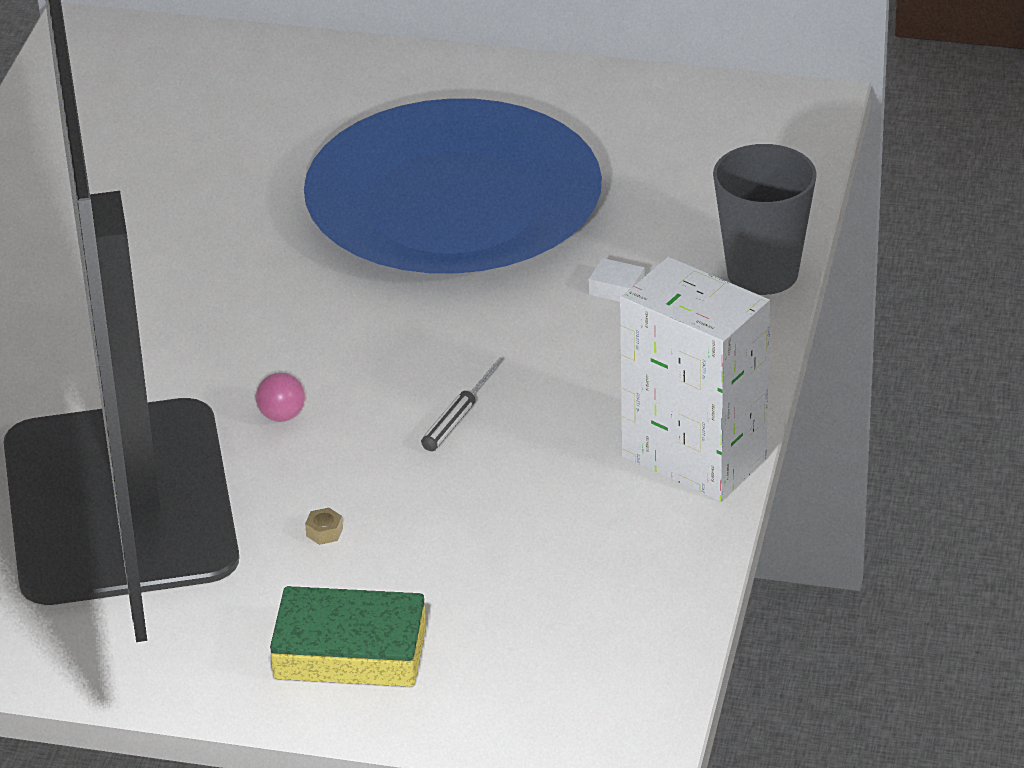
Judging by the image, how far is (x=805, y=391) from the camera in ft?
11.34

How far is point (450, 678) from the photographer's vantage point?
262.7 cm

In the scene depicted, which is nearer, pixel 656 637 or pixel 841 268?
pixel 656 637

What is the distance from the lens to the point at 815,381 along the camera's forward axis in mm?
3446

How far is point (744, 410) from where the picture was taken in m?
2.74

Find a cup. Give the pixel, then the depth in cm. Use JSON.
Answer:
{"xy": [764, 214], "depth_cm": 290.8}

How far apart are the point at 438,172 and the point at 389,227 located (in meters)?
0.09

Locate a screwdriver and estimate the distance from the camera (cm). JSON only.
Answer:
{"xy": [453, 415], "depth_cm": 284.2}

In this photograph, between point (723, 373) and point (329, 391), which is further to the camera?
point (329, 391)

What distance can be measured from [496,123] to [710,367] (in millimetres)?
535

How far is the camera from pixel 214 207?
3095 millimetres

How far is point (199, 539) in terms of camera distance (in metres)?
2.74

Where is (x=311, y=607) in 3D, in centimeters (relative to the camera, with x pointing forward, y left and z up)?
(264.2, 15.0, -16.7)

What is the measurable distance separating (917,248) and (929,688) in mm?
722

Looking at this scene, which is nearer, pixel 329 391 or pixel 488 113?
pixel 329 391

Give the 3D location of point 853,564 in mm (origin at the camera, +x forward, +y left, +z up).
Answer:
(3585, -346, -183)

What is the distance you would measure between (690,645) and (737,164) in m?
0.50

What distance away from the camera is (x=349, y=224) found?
10.006 ft

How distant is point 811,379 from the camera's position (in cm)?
344.6
